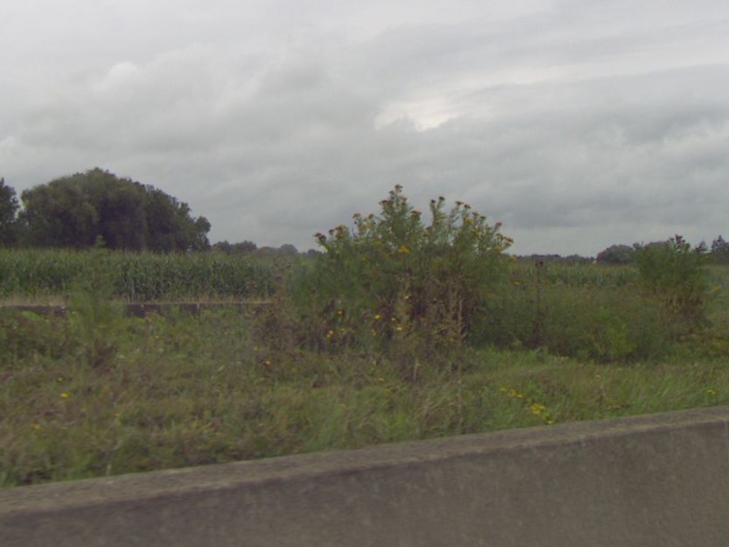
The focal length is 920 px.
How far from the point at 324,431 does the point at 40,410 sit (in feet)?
3.84

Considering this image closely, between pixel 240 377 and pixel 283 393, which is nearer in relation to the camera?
pixel 283 393

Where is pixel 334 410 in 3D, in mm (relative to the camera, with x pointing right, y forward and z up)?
(-109, 3210, -448)

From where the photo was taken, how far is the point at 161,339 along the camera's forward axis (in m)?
5.63

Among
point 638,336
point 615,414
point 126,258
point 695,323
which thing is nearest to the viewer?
point 615,414

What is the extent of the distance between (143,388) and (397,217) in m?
2.71

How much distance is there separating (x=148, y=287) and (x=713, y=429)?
3585cm

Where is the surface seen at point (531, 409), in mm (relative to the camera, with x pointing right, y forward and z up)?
(566, 3442, -456)

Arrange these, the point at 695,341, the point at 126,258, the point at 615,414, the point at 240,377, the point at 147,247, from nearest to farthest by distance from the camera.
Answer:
the point at 615,414, the point at 240,377, the point at 695,341, the point at 126,258, the point at 147,247

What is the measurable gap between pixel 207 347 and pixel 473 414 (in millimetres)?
2392

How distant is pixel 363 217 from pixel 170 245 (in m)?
37.5

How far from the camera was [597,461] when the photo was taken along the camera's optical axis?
10.5 feet

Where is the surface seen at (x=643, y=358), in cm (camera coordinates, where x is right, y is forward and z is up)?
(170, 621, -50)

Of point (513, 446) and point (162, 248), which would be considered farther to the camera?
point (162, 248)

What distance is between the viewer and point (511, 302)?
6.69 m

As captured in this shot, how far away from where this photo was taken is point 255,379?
445cm

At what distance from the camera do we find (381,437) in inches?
118

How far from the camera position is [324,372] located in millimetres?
4502

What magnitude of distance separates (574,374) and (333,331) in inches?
63.8

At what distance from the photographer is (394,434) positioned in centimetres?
306

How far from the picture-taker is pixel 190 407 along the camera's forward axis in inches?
139

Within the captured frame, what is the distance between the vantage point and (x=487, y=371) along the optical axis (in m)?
4.97

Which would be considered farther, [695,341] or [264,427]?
[695,341]
